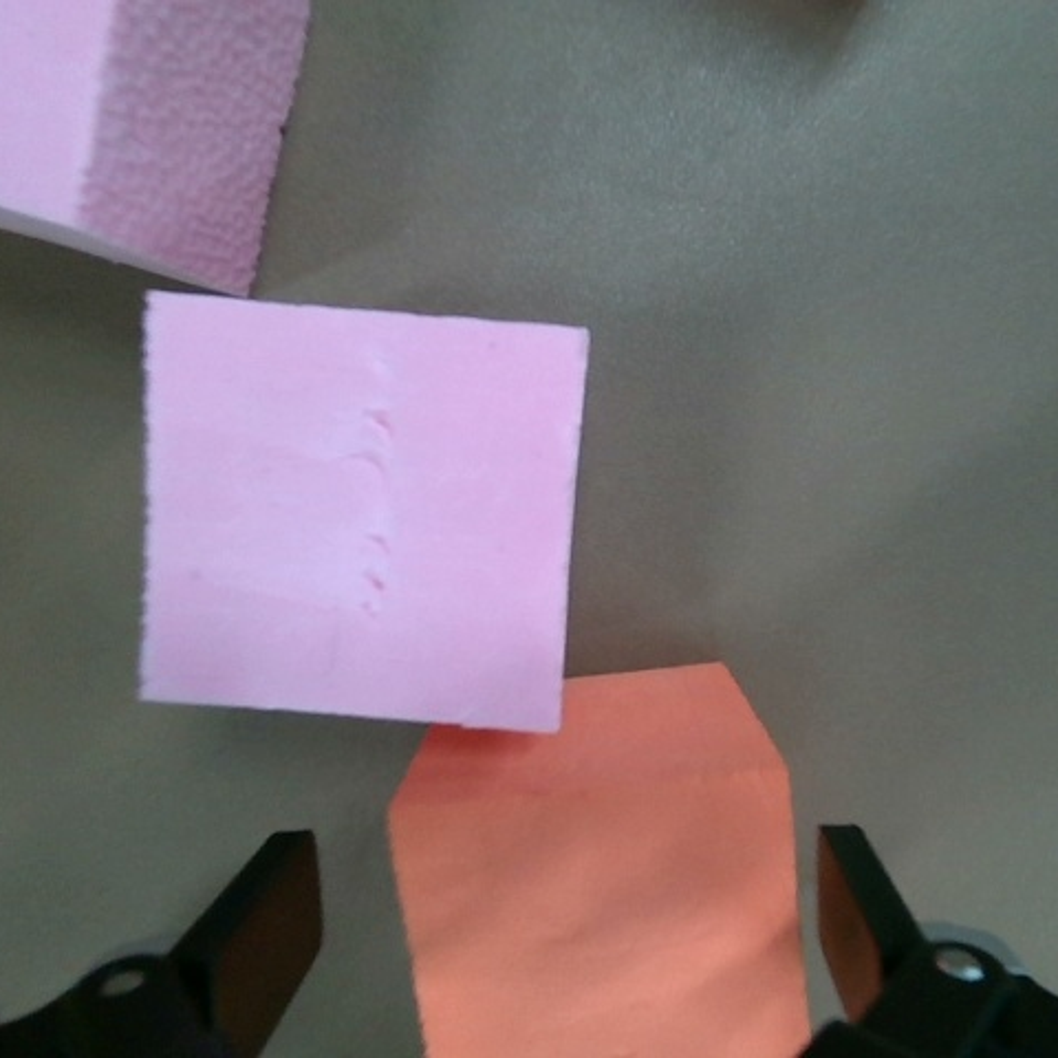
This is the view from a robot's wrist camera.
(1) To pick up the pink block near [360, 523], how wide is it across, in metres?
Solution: Best guess: 0.061 metres.
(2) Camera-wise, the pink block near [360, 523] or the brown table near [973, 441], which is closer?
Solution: It looks like the pink block is nearer.
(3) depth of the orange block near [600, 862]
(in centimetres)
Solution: The orange block near [600, 862] sits about 12.8 centimetres away.
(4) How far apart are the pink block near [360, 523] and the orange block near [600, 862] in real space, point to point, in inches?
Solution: Looks like 2.4 inches.
